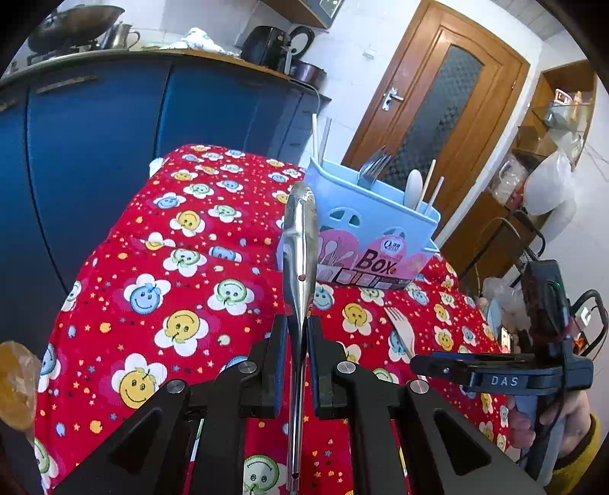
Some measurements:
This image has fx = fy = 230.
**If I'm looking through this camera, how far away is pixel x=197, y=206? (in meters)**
0.265 m

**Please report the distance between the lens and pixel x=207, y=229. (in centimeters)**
25.3 cm

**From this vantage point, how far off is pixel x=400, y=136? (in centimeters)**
127.7 cm

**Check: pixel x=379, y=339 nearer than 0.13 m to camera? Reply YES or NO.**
NO

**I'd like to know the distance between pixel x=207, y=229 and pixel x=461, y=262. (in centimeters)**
145.3 cm

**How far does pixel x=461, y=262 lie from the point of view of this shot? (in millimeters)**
1199 mm

